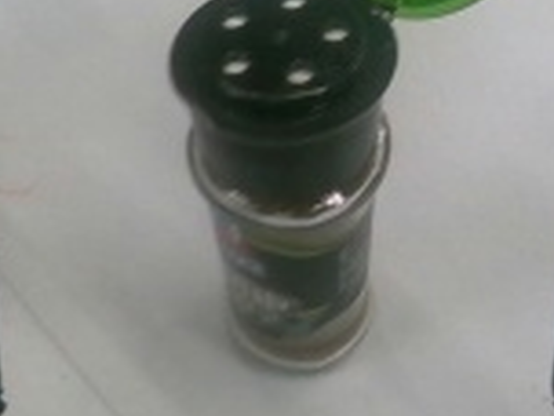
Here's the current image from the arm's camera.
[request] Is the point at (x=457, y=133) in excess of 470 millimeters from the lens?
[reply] no
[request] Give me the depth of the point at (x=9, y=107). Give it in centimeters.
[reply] About 28.2 centimeters from the camera.
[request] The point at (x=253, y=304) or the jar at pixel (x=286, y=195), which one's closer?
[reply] The jar at pixel (x=286, y=195) is closer.
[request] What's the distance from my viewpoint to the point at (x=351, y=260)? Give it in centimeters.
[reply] Approximately 18.2 centimeters.
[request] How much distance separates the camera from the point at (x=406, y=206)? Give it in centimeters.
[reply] Its depth is about 24.9 centimeters.
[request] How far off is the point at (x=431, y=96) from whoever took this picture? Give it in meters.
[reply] Looks like 0.274 meters.
